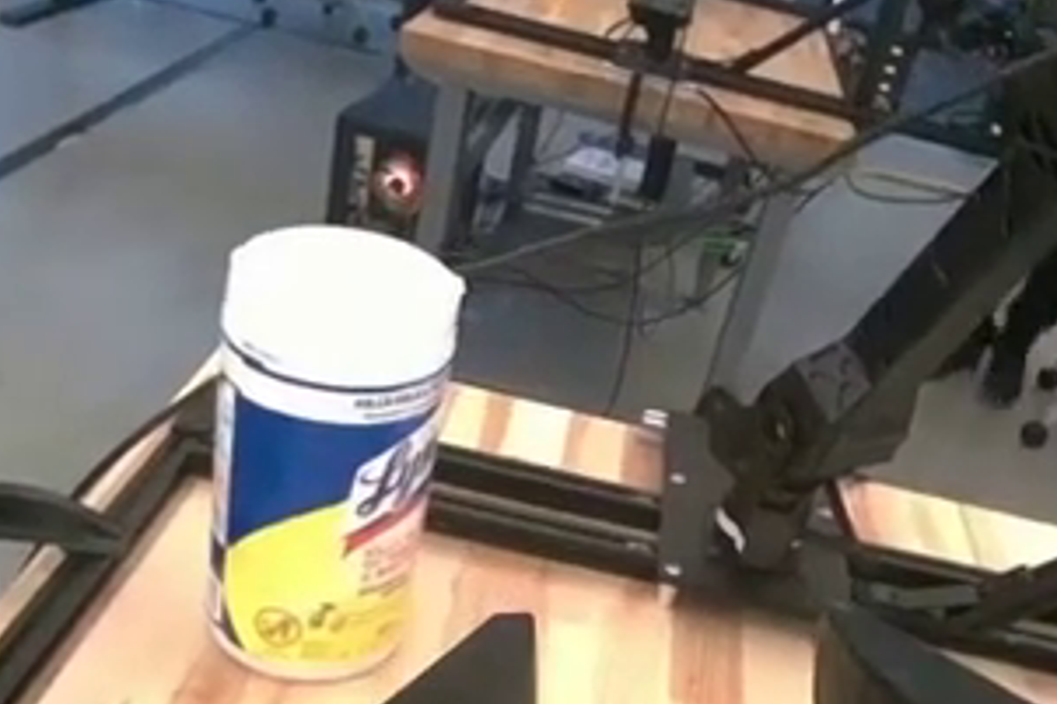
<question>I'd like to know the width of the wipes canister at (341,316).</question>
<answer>about 9.8 centimeters</answer>
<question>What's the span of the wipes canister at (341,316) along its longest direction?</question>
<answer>about 23.0 centimeters</answer>
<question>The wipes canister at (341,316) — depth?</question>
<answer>about 49.4 centimeters</answer>
